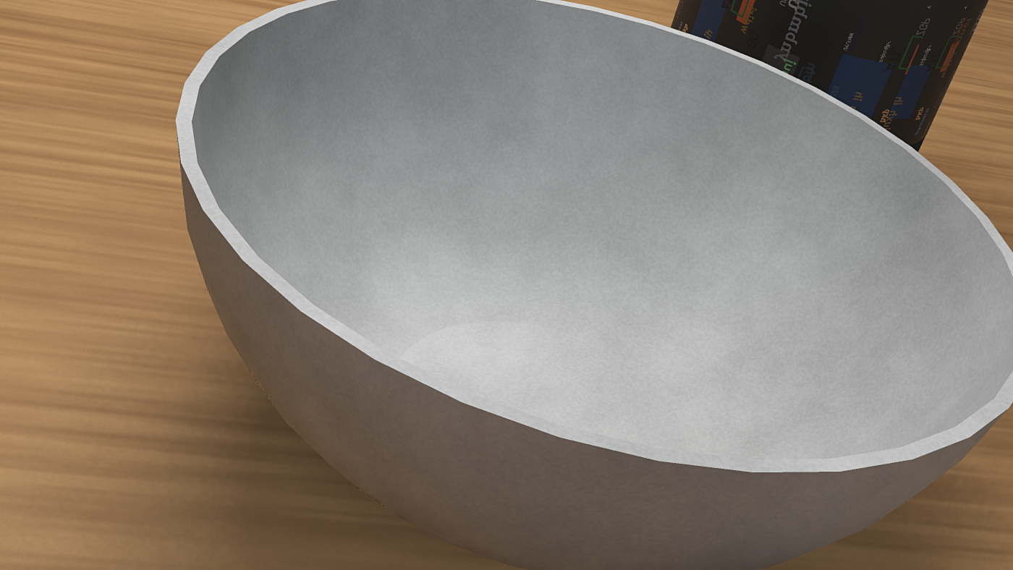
i need the depth for the surface at 283,58
I need it in millimeters. Roughly is fine. Return JSON. -> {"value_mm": 311}
Find the distance between the bowl at pixel 588,281 and the surface at 283,58. I need it in millimeters. Roughly is fine. Return JSON. -> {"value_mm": 102}
How far from the camera would you say the bowl at pixel 588,281 is in millimeters? Roughly is fine. Return JSON. -> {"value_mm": 358}
Estimate depth: the surface at 582,505. I need it in millimeters. Roughly is fine. Return JSON. -> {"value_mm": 215}
What depth does the camera see the surface at 933,153 at in millimeters? Roughly is fine. Return JSON. -> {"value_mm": 510}
Is it the surface at 407,568 or the surface at 309,231 that's farther from the camera? Return JSON. -> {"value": "surface at 309,231"}
How far away from the viewer does the surface at 645,247 sit in millimeters? Roughly is fine. Return JSON. -> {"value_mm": 360}
Tell me the distance between the surface at 933,153 and the surface at 854,499. I need it in millimeters. Roughly is fine. Return JSON. -> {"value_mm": 316}
